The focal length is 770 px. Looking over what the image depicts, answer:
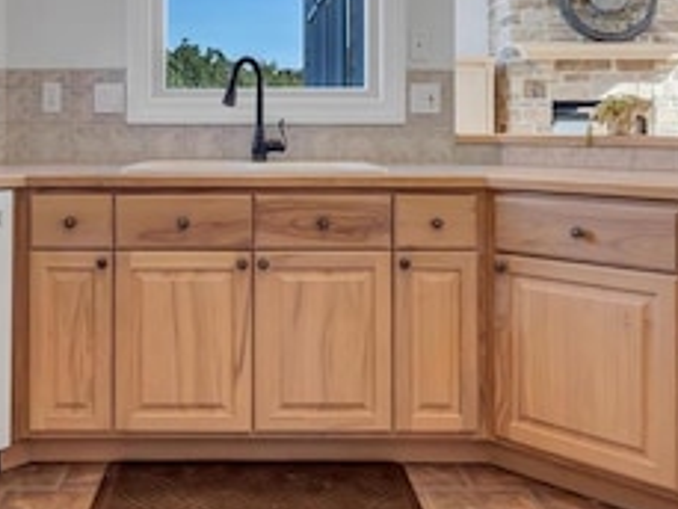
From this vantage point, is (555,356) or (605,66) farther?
(605,66)

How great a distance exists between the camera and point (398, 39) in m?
2.74

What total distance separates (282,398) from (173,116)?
1.08 meters

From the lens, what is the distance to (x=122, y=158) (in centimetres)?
269

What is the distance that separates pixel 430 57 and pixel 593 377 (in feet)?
4.04

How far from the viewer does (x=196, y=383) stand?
2.23 m

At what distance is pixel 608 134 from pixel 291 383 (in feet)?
4.69

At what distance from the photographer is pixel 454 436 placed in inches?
92.8

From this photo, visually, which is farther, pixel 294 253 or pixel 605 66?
pixel 605 66

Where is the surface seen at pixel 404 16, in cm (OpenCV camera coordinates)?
(22, -86, 273)

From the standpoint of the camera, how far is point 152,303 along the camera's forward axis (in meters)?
2.18

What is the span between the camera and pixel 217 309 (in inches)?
87.0

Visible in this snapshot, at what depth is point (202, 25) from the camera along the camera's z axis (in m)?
2.76

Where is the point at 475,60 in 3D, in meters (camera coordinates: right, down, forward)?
(1.06, -1.58, 6.21)

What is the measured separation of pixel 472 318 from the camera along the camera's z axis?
231 cm

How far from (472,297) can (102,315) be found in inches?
41.5

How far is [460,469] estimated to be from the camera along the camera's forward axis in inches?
96.1

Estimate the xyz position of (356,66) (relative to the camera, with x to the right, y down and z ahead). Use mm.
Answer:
(54, -709, 2844)

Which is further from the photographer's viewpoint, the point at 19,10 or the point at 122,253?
the point at 19,10

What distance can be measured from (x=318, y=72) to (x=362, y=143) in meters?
0.33

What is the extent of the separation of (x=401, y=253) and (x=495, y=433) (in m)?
0.57

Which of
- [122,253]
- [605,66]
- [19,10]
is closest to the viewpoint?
[122,253]

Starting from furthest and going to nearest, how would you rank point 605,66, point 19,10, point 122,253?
point 605,66 → point 19,10 → point 122,253
